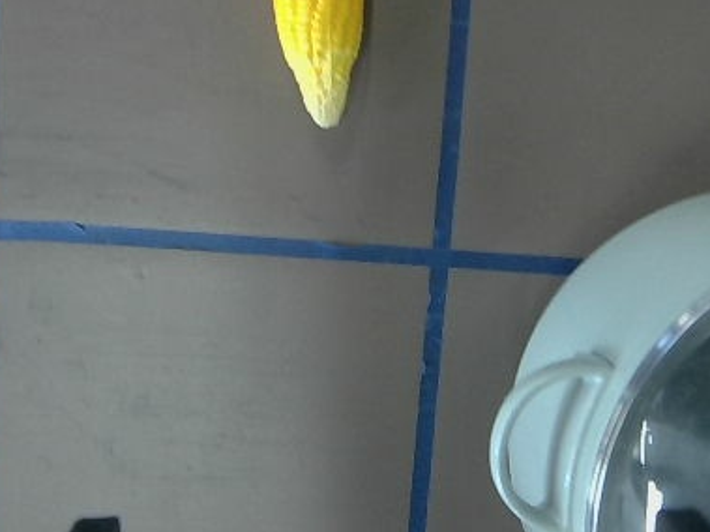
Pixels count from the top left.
1. The spot at x=353, y=278 to the spot at x=88, y=354, how far?
a) 146 mm b) 78 mm
a)
2. The spot at x=186, y=330 to the spot at x=516, y=458, how far?
a) 179 mm b) 90 mm c) 704 mm d) 355 mm
a)
3. The spot at x=27, y=323 to the spot at x=373, y=79, how far?
a) 436 mm b) 1680 mm c) 856 mm d) 222 mm
d)
4. What is the depth value of the spot at x=186, y=330?
a) 458 mm b) 916 mm
a)
5. depth from camera for the spot at x=373, y=414
a) 472 mm b) 717 mm
a)
6. What depth does the camera see the spot at x=373, y=79 at?
a) 216 mm b) 105 mm c) 51 mm d) 445 mm
d)
7. The spot at x=88, y=354 is how far from the camera?
a) 928 mm b) 456 mm c) 1890 mm d) 224 mm
b)
8. How far into the scene is the spot at x=353, y=278, counting from the camera?
a) 251 mm b) 137 mm c) 460 mm d) 842 mm
c)
